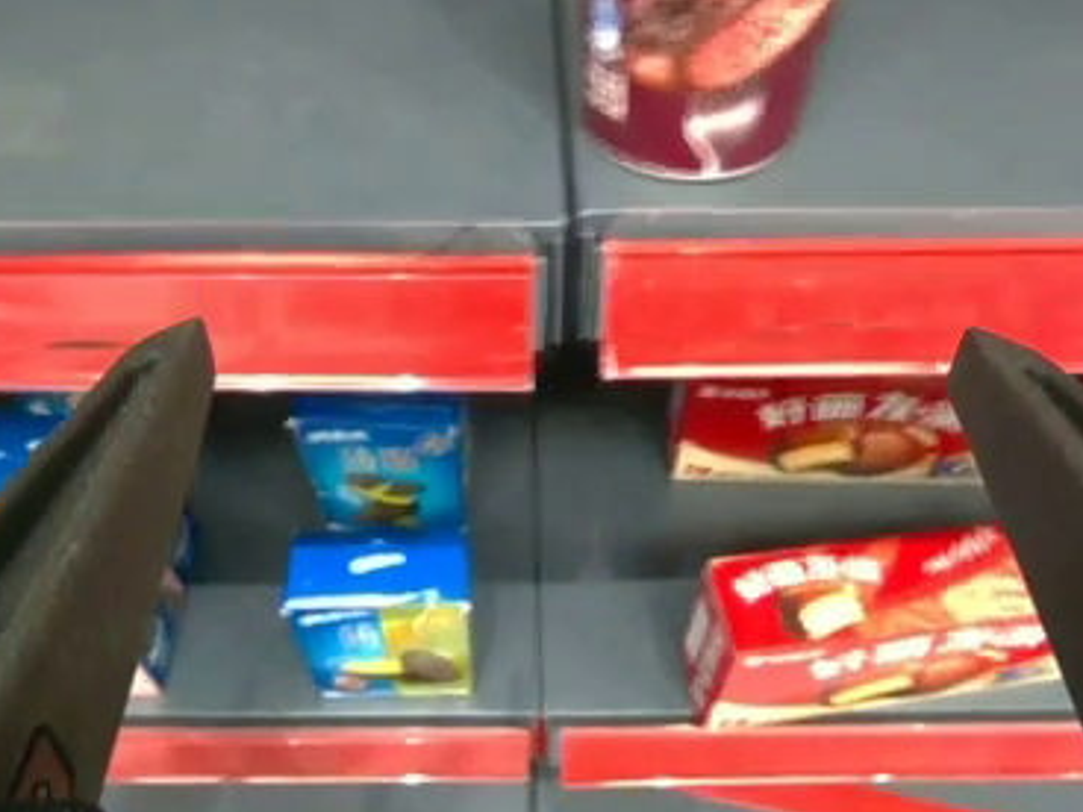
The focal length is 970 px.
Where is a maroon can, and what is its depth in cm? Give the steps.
Pixel: (716, 7)
Opposite edges: (587, 15), (829, 18)
Apparent span = sqrt((829 - 587)**2 + (18 - 15)**2) = 242 px
Physical span ~ 6.0 cm
Distance from the camera = focal length * physical span / apparent span = 970 * 6.0 / 242 = 24.0 cm
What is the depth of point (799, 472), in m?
0.657
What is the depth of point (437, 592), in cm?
48.7
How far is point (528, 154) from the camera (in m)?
0.277
